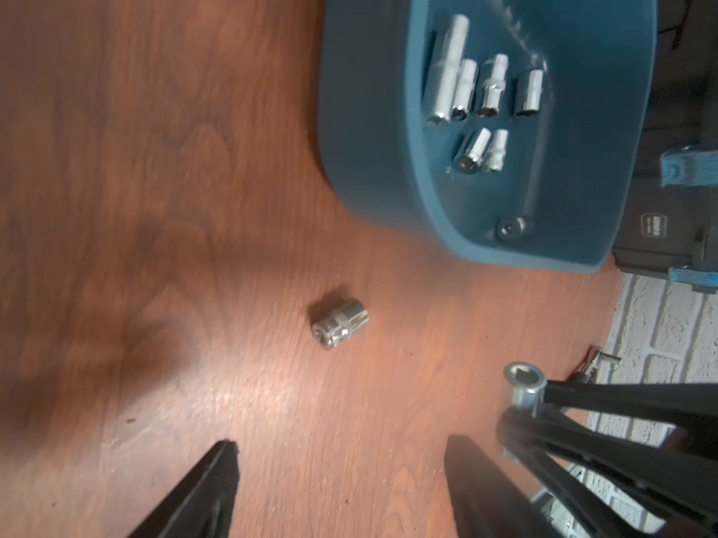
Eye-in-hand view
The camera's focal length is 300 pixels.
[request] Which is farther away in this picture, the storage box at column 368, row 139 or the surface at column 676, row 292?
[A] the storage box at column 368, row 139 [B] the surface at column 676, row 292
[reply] B
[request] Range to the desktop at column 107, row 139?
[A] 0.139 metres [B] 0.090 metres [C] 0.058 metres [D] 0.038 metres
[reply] B
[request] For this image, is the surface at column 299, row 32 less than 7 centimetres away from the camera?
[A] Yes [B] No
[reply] B
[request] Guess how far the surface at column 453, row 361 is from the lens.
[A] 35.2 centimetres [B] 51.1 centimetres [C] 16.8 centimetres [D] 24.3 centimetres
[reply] D
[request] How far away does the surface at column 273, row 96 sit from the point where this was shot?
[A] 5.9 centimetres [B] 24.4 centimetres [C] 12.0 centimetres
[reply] C
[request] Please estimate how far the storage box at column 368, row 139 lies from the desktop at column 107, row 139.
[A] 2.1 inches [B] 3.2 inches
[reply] B
